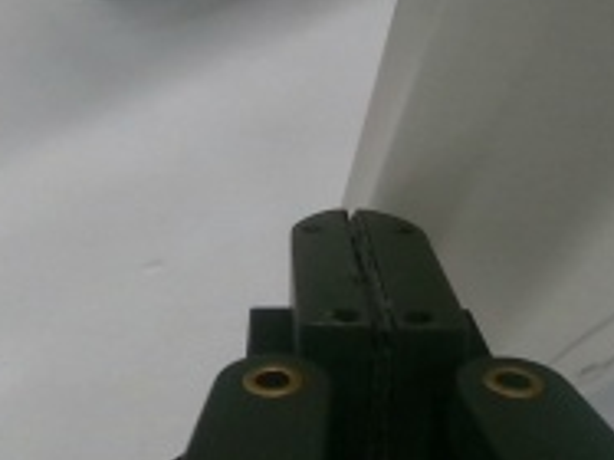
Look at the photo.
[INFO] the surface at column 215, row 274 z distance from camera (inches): 6.0
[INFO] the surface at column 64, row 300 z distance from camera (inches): 5.8
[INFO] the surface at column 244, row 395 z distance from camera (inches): 2.8
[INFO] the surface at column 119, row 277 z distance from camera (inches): 5.9
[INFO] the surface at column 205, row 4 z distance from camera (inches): 7.9
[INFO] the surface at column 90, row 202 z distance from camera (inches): 6.3
